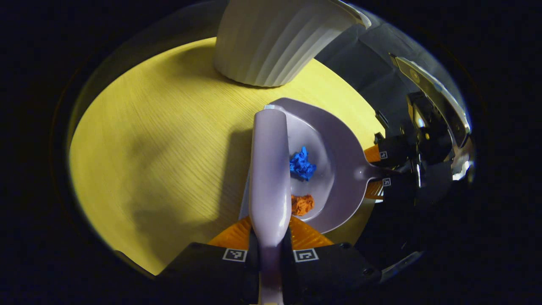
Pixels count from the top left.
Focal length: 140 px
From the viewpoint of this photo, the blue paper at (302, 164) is 7.4 in away.
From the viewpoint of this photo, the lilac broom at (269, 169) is 4.5 in away.
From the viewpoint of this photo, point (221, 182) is 6.3 in away.
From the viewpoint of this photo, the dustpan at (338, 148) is 8.5 in away.
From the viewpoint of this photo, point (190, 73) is 7.4 in away.
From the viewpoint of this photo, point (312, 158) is 8.2 in away.
